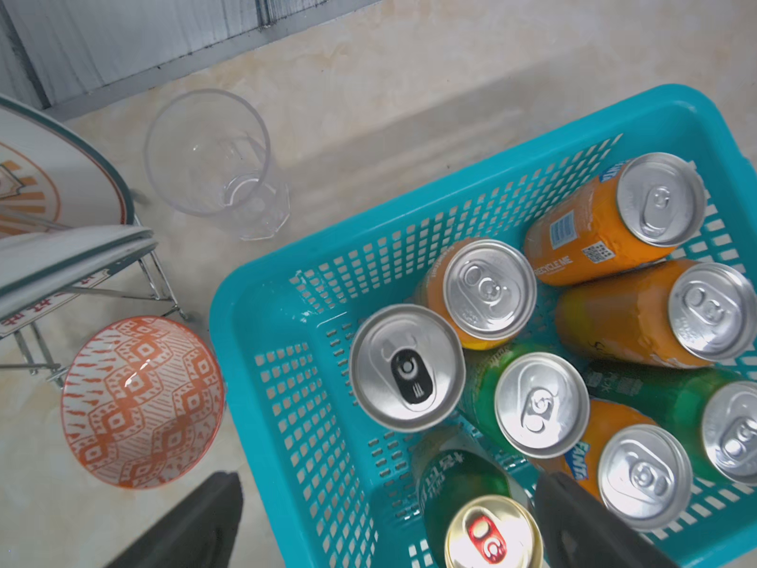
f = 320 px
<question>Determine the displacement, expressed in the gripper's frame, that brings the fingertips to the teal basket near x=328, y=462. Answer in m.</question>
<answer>0.038 left, 0.119 down and 0.097 forward</answer>
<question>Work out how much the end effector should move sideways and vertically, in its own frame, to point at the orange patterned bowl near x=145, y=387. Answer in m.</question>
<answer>0.200 left and 0.096 down</answer>
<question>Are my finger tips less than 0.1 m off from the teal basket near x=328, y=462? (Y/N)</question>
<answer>N.</answer>
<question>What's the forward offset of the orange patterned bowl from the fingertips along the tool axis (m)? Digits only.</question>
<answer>0.148</answer>
